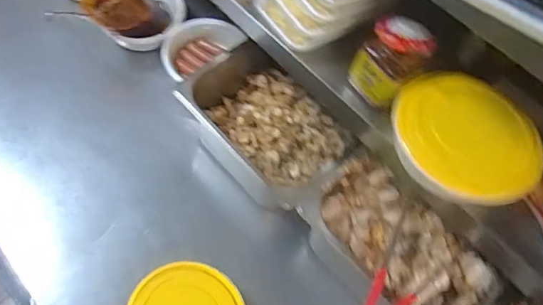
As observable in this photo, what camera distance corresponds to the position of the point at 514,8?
0.428 m

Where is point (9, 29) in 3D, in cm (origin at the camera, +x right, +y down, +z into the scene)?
(-54.9, -25.8, 93.6)

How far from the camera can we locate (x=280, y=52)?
742mm

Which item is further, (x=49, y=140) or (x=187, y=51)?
(x=187, y=51)

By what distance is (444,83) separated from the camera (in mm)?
639

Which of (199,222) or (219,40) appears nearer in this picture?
(199,222)

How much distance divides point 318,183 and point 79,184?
1.305 feet

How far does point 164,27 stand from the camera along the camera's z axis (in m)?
0.932

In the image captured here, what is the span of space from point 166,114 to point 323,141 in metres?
0.298

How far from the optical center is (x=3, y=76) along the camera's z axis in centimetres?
88.5

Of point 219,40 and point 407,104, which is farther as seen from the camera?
point 219,40

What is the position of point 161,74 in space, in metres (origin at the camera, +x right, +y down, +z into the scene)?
(-0.223, -0.159, 0.951)

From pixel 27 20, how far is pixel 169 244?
569 mm

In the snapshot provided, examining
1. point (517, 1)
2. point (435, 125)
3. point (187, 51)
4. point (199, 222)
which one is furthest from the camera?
point (187, 51)

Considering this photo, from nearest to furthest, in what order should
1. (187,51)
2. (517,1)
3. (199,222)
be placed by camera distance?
(517,1), (199,222), (187,51)

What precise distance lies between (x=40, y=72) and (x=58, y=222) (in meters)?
0.335

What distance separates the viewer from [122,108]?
906 mm

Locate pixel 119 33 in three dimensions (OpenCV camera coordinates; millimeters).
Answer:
(-287, -225, 874)

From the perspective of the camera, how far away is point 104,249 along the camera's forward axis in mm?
760

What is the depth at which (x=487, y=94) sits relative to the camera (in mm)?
630

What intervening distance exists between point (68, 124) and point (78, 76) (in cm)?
12.4

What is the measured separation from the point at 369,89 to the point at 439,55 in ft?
0.524

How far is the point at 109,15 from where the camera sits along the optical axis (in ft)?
2.727
